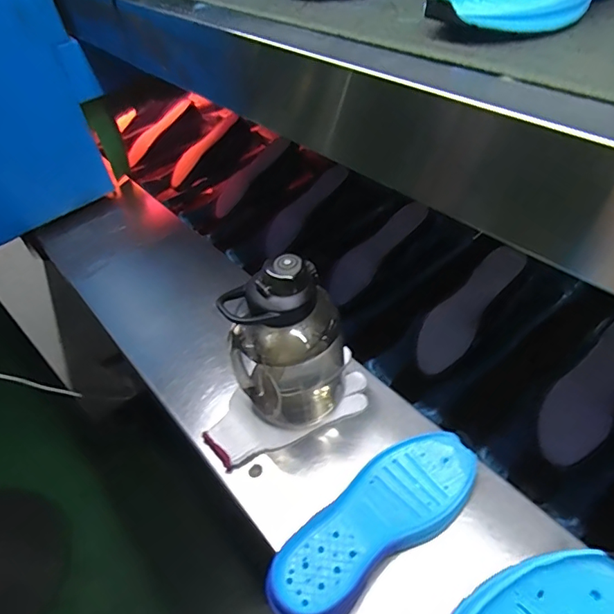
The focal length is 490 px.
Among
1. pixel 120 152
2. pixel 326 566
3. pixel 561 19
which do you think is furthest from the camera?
pixel 120 152

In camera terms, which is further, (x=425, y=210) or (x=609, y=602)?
(x=425, y=210)

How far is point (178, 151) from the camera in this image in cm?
113.2

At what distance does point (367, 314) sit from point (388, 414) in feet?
0.67

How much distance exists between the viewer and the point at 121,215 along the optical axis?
935 mm

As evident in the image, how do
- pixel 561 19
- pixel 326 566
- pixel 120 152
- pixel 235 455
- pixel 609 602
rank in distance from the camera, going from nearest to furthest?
pixel 609 602, pixel 561 19, pixel 326 566, pixel 235 455, pixel 120 152

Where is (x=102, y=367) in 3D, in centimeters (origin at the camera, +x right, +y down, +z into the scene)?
(-46.8, 13.6, 112.0)

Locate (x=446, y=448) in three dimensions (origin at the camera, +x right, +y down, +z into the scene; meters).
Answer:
(0.155, 0.158, 0.561)

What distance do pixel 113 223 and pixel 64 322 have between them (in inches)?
10.32

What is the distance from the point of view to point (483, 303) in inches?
28.11

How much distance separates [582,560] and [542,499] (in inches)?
13.76

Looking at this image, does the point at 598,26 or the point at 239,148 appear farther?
the point at 239,148

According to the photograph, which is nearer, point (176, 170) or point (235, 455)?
point (235, 455)

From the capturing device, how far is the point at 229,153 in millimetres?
1076

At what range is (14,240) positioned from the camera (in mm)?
848

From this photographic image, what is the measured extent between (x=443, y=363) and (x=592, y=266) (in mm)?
247

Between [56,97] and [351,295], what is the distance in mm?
597

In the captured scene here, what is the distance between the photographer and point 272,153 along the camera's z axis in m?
1.00

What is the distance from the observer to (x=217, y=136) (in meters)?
1.07

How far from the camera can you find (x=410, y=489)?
1.782ft

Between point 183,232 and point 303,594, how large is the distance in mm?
659

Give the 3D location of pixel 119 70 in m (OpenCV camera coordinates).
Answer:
(-0.315, -0.397, 0.798)

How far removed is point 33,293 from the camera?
95.2 centimetres
